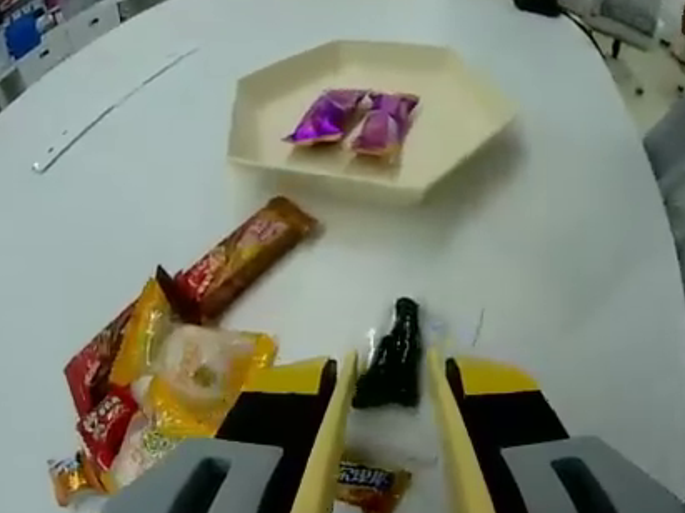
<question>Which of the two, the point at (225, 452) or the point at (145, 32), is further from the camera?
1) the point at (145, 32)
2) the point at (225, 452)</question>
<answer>1)</answer>
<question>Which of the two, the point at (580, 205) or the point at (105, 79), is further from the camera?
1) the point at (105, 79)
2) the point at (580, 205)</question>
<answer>1)</answer>
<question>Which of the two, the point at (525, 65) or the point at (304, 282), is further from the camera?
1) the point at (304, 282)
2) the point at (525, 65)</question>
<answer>2)</answer>
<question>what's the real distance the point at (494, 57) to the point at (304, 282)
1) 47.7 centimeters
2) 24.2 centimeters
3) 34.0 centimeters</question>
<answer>3)</answer>
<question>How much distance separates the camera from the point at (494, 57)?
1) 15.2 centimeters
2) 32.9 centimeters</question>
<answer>2)</answer>
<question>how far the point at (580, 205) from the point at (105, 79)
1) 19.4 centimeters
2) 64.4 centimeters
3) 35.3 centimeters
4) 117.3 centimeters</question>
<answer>2)</answer>
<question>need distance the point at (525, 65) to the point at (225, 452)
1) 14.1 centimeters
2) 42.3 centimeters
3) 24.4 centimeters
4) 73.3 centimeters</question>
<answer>2)</answer>
